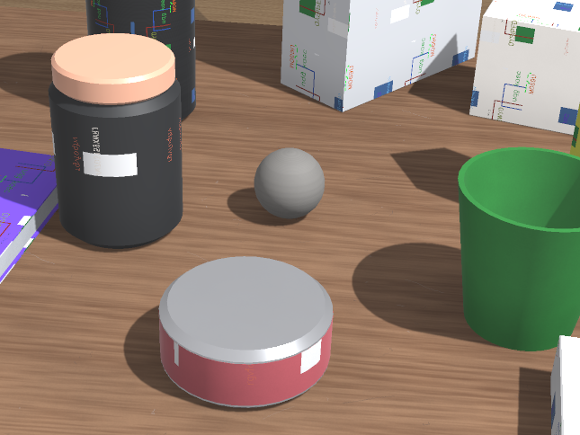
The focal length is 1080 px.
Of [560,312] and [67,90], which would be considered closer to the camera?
[560,312]

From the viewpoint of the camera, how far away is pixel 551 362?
0.549 m

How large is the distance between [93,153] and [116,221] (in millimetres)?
44

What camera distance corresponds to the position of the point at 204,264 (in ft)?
1.809

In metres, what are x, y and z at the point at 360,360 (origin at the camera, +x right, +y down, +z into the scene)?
(0.036, 0.073, 0.545)

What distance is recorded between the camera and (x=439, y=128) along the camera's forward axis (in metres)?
0.770

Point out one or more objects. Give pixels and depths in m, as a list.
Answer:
- can (245, 332): 0.505 m
- ball (289, 182): 0.631 m
- cup (528, 262): 0.518 m
- jar (117, 139): 0.580 m

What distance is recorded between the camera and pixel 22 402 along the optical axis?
511mm

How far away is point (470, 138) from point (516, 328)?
24.0 cm

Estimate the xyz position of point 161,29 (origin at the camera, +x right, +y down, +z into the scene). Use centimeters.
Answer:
(-8.4, -12.3, 70.9)

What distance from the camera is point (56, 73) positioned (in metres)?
0.579

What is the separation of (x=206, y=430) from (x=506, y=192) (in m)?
0.208

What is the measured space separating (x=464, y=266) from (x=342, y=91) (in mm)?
255

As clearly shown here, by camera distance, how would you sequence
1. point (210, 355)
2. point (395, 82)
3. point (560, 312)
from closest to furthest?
1. point (210, 355)
2. point (560, 312)
3. point (395, 82)

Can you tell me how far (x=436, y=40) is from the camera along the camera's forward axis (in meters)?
0.833

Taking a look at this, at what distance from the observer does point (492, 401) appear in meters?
0.522

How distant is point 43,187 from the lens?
648 millimetres
